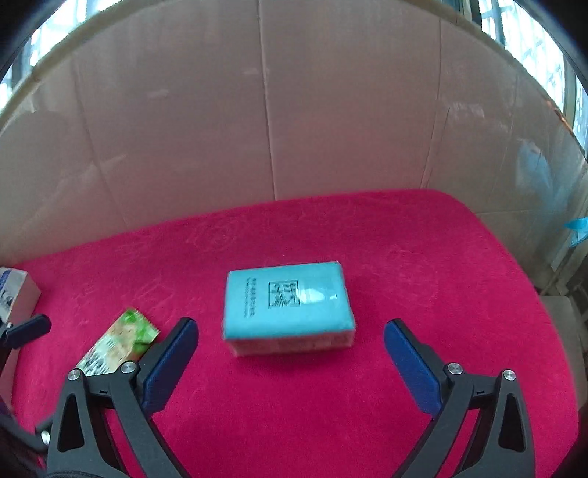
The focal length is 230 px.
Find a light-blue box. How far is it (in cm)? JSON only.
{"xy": [284, 309], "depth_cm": 13.4}
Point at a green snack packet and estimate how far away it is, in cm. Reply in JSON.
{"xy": [129, 337], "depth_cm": 13.8}
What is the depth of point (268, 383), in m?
0.13
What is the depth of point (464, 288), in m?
0.16
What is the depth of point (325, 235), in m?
0.22
